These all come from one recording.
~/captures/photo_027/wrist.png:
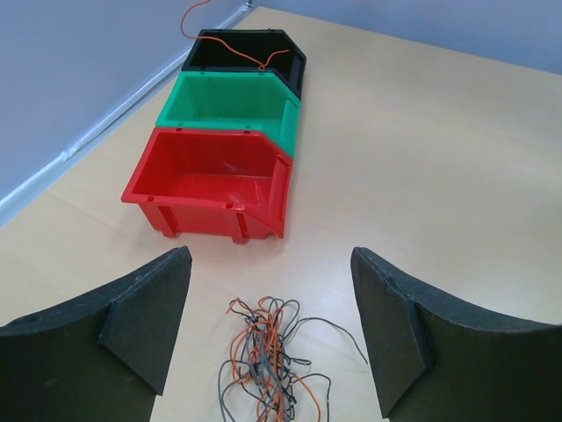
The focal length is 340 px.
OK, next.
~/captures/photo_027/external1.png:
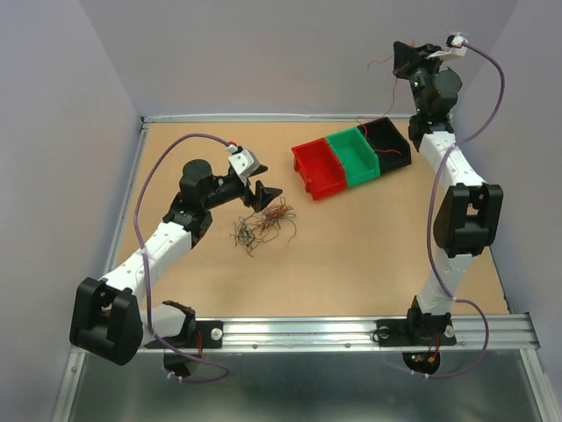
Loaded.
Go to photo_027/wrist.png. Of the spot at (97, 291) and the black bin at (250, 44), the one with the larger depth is the black bin at (250, 44).
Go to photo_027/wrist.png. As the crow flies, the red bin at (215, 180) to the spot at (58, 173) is 253 mm.
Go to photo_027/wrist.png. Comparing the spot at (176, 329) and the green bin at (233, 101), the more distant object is the green bin at (233, 101).
